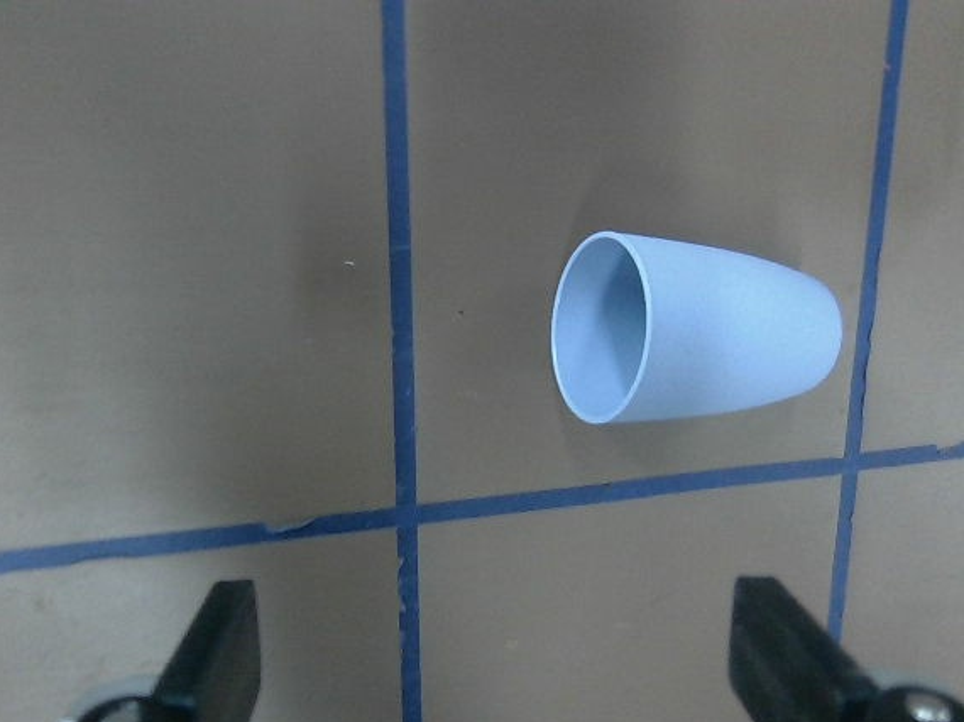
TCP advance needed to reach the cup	0.151 m
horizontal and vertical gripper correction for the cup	right: 0.072 m and up: 0.037 m
